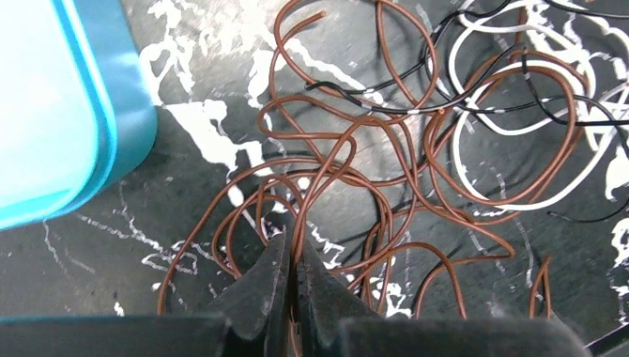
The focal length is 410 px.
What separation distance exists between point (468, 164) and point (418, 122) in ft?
0.095

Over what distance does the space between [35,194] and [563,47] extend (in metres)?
0.209

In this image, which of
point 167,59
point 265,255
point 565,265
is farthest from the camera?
point 565,265

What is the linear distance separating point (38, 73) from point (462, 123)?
15.6 centimetres

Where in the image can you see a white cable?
(509, 142)

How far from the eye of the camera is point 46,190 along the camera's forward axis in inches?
5.53

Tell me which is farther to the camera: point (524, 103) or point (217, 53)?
point (524, 103)

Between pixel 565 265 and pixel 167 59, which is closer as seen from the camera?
pixel 167 59

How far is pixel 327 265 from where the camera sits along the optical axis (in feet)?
0.554

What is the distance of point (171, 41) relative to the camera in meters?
0.141

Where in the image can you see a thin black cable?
(549, 114)

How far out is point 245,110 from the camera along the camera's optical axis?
0.494ft

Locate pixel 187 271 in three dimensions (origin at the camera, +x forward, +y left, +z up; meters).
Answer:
(0.159, 0.051, -0.037)

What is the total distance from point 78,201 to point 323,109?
91 millimetres

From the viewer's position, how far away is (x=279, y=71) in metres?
0.150

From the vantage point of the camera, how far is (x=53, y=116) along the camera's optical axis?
0.448 feet

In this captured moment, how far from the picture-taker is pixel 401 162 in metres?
0.162

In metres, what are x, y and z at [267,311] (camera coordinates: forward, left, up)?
(0.079, 0.009, -0.026)

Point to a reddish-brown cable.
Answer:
(349,148)

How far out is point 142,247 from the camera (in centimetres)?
15.4
